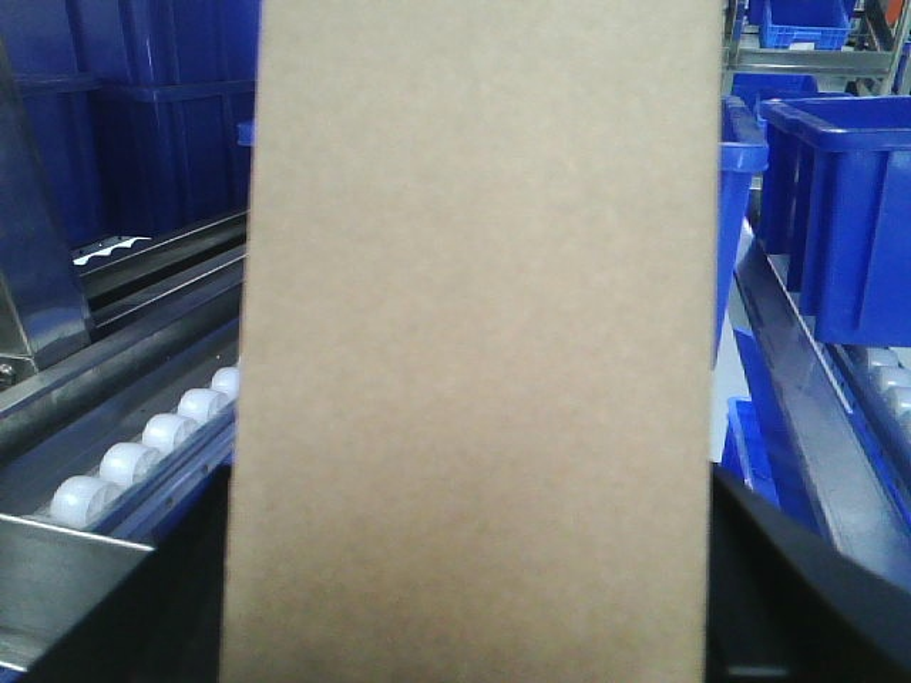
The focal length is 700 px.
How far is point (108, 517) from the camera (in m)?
0.379
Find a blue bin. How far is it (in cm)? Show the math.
Location: (54, 100)
Edge pixels: (56, 77), (102, 237)
Apparent size = sqrt((102 - 56)**2 + (237 - 77)**2) = 166 px
True size ~ 17.2 cm
Distance = focal length * true size / apparent size = 700 * 17.2 / 166 = 72.5 cm
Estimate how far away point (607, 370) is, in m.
0.080
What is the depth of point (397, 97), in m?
0.080
